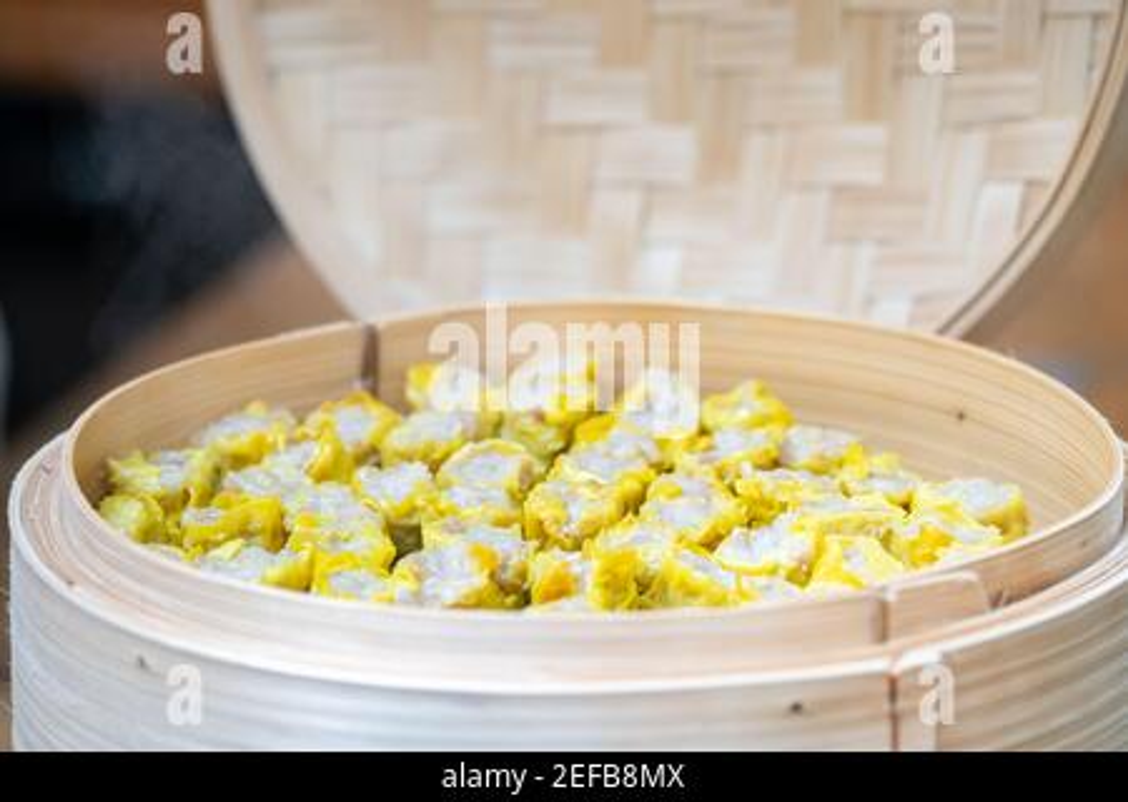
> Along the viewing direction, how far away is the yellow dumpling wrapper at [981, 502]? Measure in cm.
It's 84.1 cm away.
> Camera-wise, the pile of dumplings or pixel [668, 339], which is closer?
The pile of dumplings, it seems.
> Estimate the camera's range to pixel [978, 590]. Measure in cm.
Depth: 70.2 cm.
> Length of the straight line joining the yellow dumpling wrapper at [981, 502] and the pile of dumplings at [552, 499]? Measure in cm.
approx 15.1 cm
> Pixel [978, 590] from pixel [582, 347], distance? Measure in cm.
My estimate is 33.0 cm.
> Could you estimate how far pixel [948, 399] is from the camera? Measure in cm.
92.2 cm from the camera.
